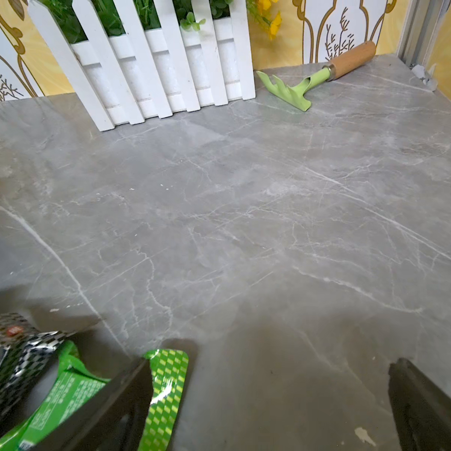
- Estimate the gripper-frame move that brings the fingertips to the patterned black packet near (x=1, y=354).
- Using the gripper's own axes, the move from the fingertips to the patterned black packet near (x=1, y=354) is 13.9 cm left, 2.7 cm down and 2.7 cm forward.
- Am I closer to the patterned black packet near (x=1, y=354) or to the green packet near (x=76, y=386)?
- Among the patterned black packet near (x=1, y=354) and the green packet near (x=76, y=386), the end effector's fingertips are closer to the green packet.
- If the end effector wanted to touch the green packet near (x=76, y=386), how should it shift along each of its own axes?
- The TCP reaches the green packet near (x=76, y=386) after a tool-frame translation of 10.0 cm left, 4.2 cm down and 2.1 cm forward.
